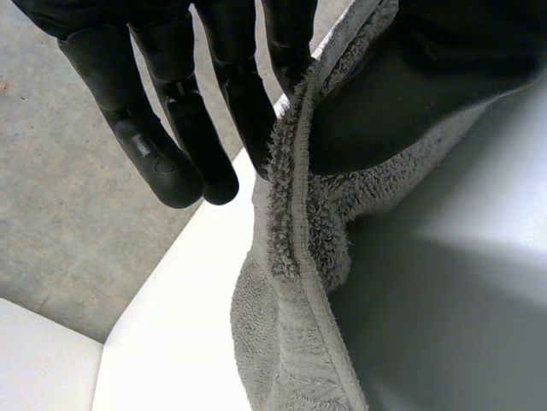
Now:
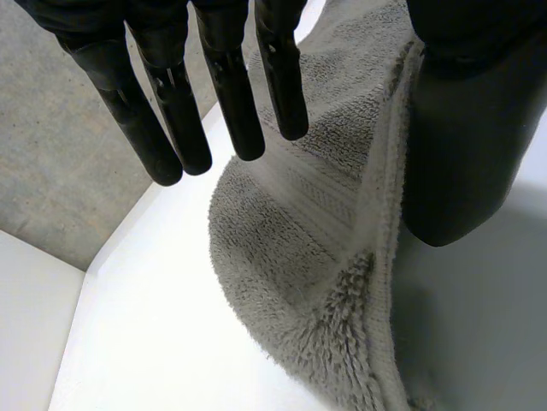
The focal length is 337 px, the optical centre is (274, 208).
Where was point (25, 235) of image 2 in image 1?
[46, 310]
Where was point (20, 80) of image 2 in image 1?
[47, 168]
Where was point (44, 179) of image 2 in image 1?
[66, 255]
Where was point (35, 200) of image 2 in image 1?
[57, 276]
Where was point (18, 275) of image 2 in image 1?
[40, 354]
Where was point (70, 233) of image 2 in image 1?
[89, 306]
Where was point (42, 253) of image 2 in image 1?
[62, 328]
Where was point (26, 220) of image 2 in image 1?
[47, 296]
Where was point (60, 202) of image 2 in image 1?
[80, 276]
